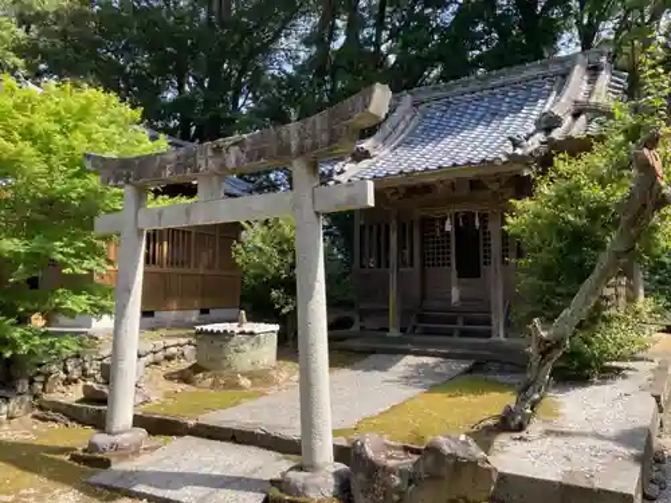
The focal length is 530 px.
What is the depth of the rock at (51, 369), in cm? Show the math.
Edge pixels: (39, 372), (64, 364)
Real size ≈ 42.8 cm
Size in the image = √((64 - 39)² + (372 - 364)²) = 26 px
Distance from the camera = focal length × real size / size in the image = 530 × 42.8 / 26 = 872.5 cm
